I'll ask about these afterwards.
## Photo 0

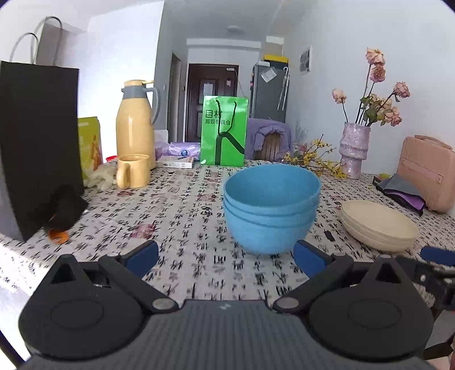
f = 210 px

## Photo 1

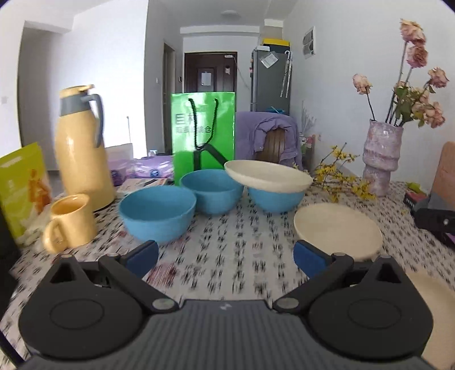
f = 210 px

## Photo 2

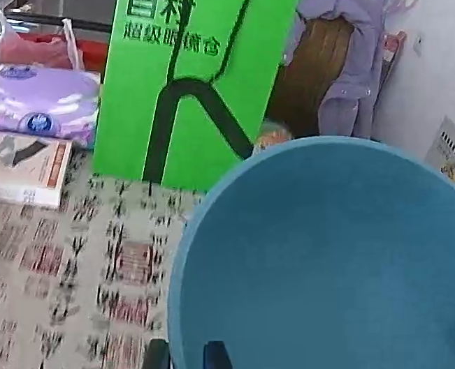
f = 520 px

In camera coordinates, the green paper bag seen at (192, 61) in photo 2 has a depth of 51 centimeters.
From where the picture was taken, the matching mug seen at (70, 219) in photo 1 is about 31 centimeters away.
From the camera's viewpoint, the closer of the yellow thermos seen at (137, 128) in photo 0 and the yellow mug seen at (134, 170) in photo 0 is the yellow mug.
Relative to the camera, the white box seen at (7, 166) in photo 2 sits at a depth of 50 centimeters.
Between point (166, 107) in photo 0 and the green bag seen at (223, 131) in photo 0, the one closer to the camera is the green bag seen at (223, 131) in photo 0.
